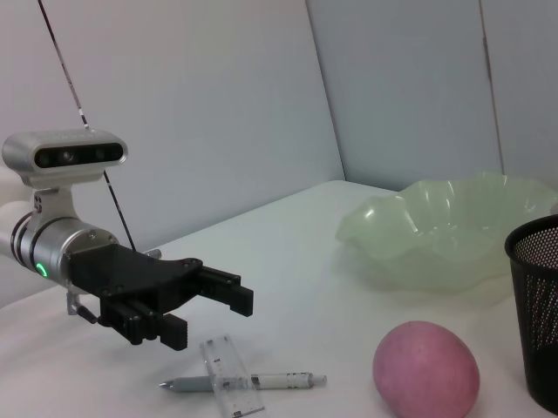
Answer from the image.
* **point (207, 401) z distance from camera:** 16.9 inches
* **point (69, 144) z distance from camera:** 16.2 inches
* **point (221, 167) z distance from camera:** 35.4 inches
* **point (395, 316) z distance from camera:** 18.9 inches
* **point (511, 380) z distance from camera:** 14.4 inches
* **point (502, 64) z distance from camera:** 22.6 inches
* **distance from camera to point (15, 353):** 24.0 inches
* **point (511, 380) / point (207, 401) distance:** 9.1 inches
